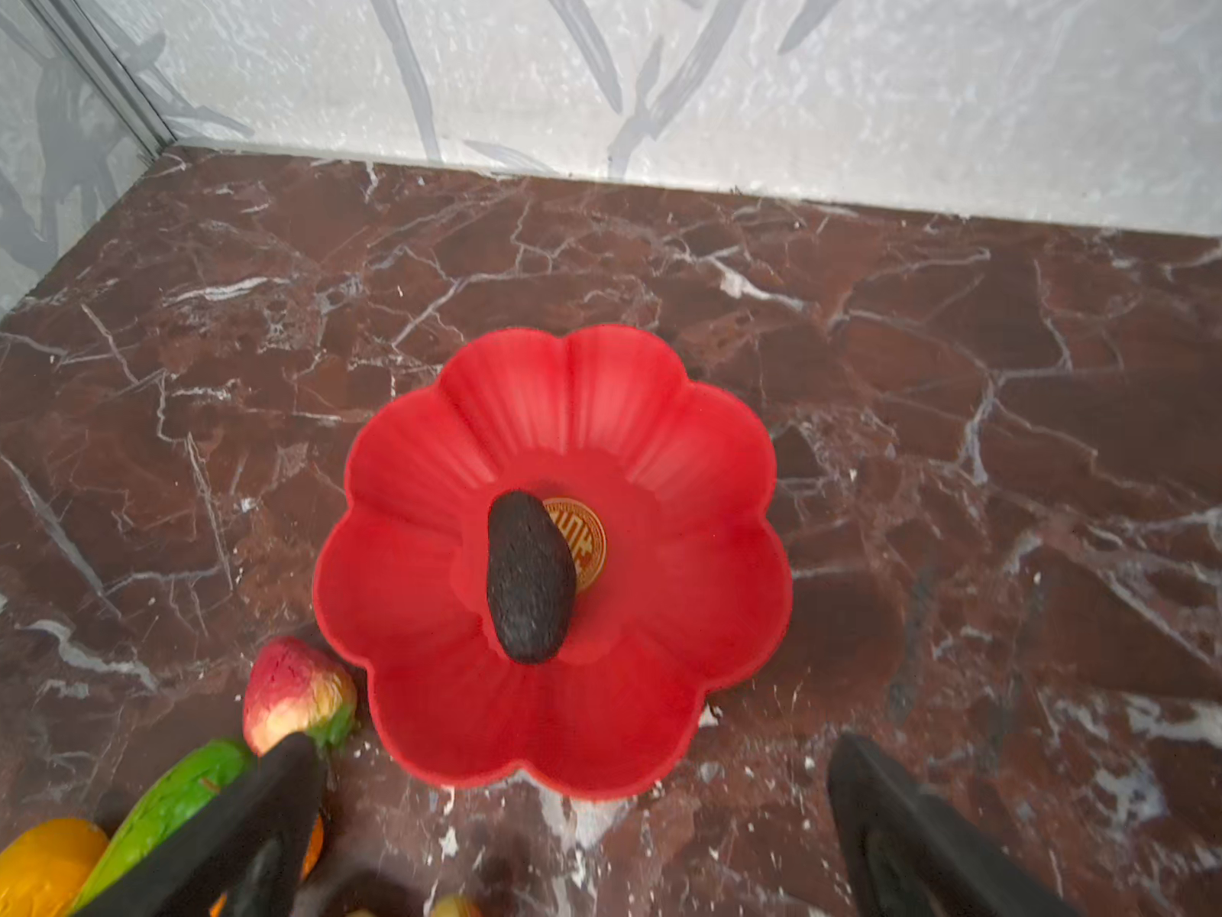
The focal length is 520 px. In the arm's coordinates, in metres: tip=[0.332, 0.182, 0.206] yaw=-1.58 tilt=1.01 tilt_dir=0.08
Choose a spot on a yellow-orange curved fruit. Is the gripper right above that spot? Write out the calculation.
Yellow-orange curved fruit: at (30, 883)
Where the gripper would land: (613, 775)
Gap right in the image: about -0.276 m
Gap up in the image: about -0.040 m
Image right, in the arm's axes = (cos(yaw), sin(yaw)) = (cos(-1.58), sin(-1.58)) = (-0.009, -1.000)
Image up, in the arm's axes = (-sin(yaw), cos(yaw)) = (1.000, -0.009)
Move = gap right * image right + gap up * image up = -0.276 * (-0.009, -1.000) + (-0.040) * (1.000, -0.009) = (-0.038, 0.276) m
New position = tip + move = (0.332, 0.182) + (-0.038, 0.276) = (0.294, 0.458) m
Distance to move = sqrt((-0.038)^2 + 0.276^2) = 0.279 m
Lined up (within 0.02 m)? 0.279 >= 0.02, so no
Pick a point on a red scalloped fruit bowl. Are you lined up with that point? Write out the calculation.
Red scalloped fruit bowl: at (580, 415)
Where the gripper would land: (613, 775)
Gap right in the image: about -0.015 m
Gap up in the image: about 0.197 m
Image right, in the arm's axes = (cos(yaw), sin(yaw)) = (cos(-1.58), sin(-1.58)) = (-0.009, -1.000)
Image up, in the arm's axes = (-sin(yaw), cos(yaw)) = (1.000, -0.009)
Move = gap right * image right + gap up * image up = -0.015 * (-0.009, -1.000) + 0.197 * (1.000, -0.009) = (0.197, 0.013) m
New position = tip + move = (0.332, 0.182) + (0.197, 0.013) = (0.529, 0.195) m
Distance to move = sqrt(0.197^2 + 0.013^2) = 0.197 m
Lined up (within 0.02 m)? 0.197 >= 0.02, so no
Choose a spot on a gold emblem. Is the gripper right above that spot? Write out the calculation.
Gold emblem: at (580, 523)
Where the gripper would land: (613, 775)
Gap right in the image: about -0.017 m
Gap up in the image: about 0.130 m
Image right, in the arm's axes = (cos(yaw), sin(yaw)) = (cos(-1.58), sin(-1.58)) = (-0.009, -1.000)
Image up, in the arm's axes = (-sin(yaw), cos(yaw)) = (1.000, -0.009)
Move = gap right * image right + gap up * image up = -0.017 * (-0.009, -1.000) + 0.130 * (1.000, -0.009) = (0.130, 0.016) m
New position = tip + move = (0.332, 0.182) + (0.130, 0.016) = (0.462, 0.198) m
Distance to move = sqrt(0.130^2 + 0.016^2) = 0.131 m
Lined up (within 0.02 m)? 0.131 >= 0.02, so no
